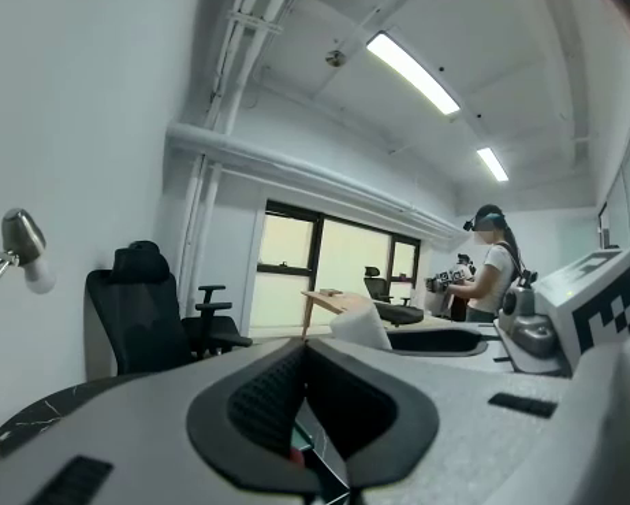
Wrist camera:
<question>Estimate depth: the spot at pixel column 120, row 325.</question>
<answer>0.71 meters</answer>
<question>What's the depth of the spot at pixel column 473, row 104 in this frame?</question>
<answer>2.13 meters</answer>
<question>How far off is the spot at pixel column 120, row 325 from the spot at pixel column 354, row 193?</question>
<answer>2.55 meters</answer>
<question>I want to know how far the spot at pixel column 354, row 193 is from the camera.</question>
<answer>2.52 meters</answer>
